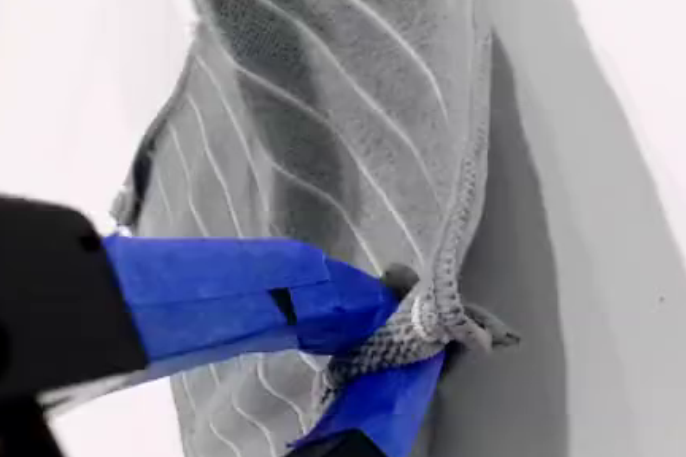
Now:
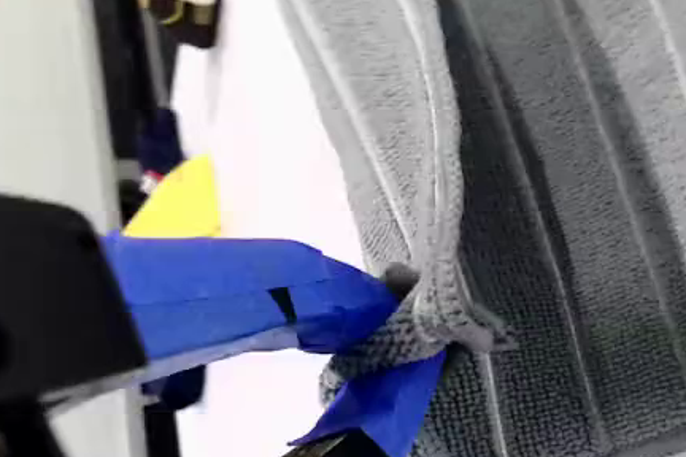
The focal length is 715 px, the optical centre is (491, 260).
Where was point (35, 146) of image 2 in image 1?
out of view
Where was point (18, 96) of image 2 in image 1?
out of view
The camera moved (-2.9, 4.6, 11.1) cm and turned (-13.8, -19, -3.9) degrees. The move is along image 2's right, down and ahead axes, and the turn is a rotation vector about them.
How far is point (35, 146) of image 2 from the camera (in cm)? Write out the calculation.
In image 1: out of view, so can't triangulate
Depth ~ 98.4 cm
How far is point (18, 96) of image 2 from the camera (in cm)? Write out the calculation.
In image 1: out of view, so can't triangulate
Depth ~ 98.0 cm
